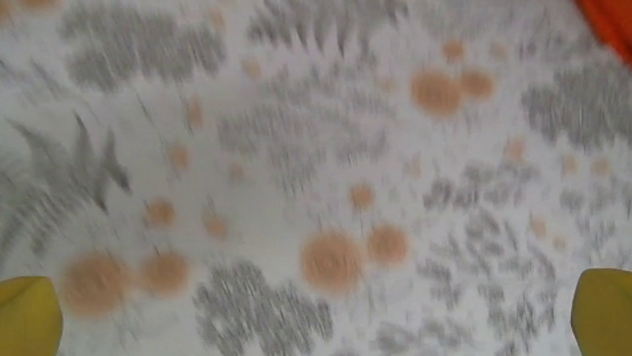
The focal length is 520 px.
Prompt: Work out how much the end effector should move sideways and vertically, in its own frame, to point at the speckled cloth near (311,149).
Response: right 1 millimeter and down 123 millimeters

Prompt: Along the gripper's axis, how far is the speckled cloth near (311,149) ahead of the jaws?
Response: 261 millimeters

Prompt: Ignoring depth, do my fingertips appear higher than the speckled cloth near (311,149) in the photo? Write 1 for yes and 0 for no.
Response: 0

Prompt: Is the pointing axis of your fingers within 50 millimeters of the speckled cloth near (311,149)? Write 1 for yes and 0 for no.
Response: 0

